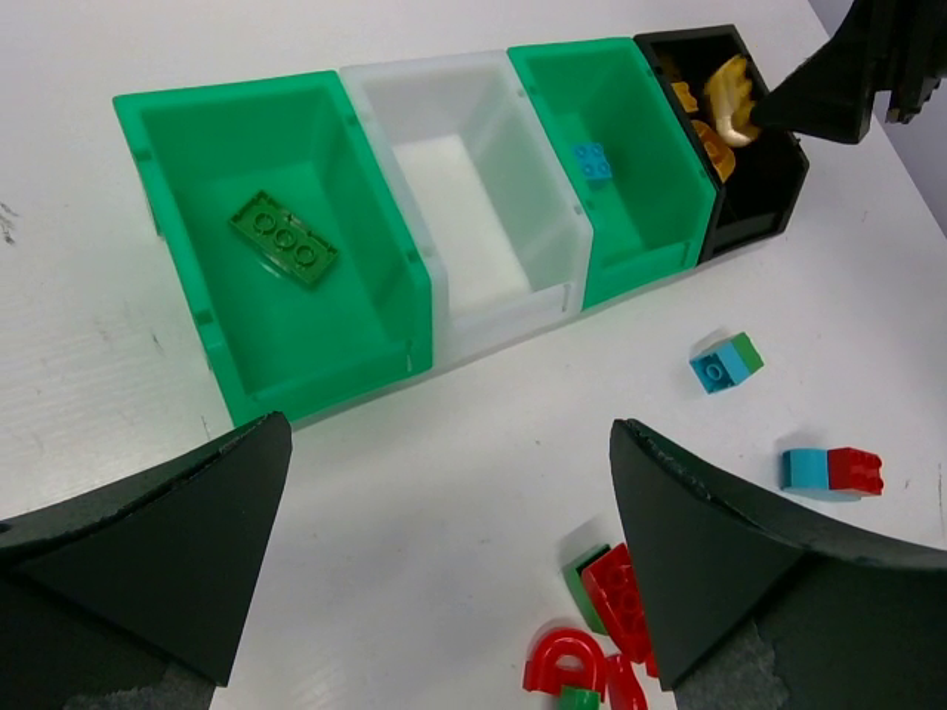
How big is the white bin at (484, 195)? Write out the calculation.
Actual size: about 18.7 cm
Opposite edges: (436, 59), (526, 336)
Apparent size = sqrt((526 - 436)^2 + (336 - 59)^2) = 291 px
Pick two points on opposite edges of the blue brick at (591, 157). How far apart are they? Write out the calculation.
Actual size: about 3.3 cm
Opposite edges: (586, 144), (600, 181)
Apparent size = sqrt((600 - 586)^2 + (181 - 144)^2) = 40 px
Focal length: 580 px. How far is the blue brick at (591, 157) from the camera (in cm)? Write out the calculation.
Distance = focal length * actual size / apparent size = 580 * 3.3 / 40 = 47.9 cm
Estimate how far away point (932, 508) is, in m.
0.53
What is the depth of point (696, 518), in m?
0.10
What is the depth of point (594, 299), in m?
0.41
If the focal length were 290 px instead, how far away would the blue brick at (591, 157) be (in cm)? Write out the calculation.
Distance = focal length * actual size / apparent size = 290 * 3.3 / 40 = 23.9 cm
